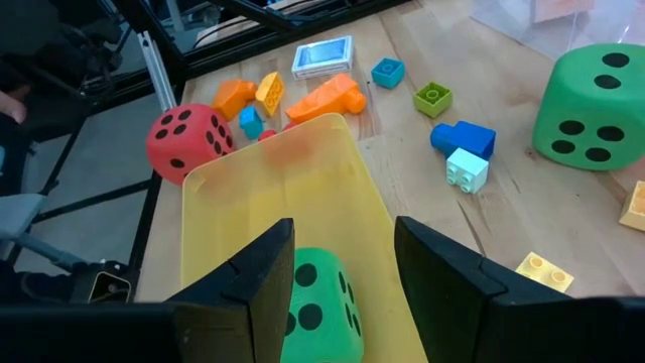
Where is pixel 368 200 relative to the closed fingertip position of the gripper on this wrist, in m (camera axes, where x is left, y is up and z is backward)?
(-0.039, -0.003, -0.239)

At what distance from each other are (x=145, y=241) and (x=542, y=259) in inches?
16.69

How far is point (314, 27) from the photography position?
1.896 feet

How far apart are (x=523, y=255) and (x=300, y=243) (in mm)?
204

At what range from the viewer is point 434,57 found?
45.4 centimetres

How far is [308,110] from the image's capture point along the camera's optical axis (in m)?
0.419

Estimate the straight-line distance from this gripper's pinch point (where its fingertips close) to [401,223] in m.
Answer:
0.016

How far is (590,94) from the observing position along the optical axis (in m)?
0.252

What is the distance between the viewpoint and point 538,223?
28.5 cm

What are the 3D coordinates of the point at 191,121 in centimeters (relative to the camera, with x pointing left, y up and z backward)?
(15.6, 7.0, -39.5)

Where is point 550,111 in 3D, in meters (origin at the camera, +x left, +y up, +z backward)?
(-0.195, 0.058, -0.276)

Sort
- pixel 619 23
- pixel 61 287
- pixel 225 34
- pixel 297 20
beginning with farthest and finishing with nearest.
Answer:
pixel 225 34, pixel 297 20, pixel 619 23, pixel 61 287

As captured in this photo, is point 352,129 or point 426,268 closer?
point 426,268

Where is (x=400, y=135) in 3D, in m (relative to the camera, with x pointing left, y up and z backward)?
(-0.094, 0.053, -0.390)

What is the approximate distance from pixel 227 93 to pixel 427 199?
336 millimetres

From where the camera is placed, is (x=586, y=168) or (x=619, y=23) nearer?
(x=586, y=168)

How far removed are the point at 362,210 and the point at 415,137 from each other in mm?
111

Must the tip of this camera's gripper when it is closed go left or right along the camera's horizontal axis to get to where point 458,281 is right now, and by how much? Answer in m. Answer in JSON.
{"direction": "right", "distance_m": 0.020}

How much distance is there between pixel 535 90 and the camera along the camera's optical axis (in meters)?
0.371

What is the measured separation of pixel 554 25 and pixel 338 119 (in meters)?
0.327

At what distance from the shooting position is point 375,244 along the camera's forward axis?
318mm

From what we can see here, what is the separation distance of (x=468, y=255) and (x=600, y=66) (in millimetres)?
287

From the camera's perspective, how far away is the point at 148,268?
0.384m

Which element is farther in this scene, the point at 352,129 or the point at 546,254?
the point at 352,129

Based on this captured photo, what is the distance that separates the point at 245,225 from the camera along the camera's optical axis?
0.380m

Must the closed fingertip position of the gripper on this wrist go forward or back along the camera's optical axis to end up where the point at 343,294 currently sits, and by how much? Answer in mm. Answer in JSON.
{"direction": "forward", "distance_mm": 129}

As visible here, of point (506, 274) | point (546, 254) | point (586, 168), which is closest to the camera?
point (506, 274)
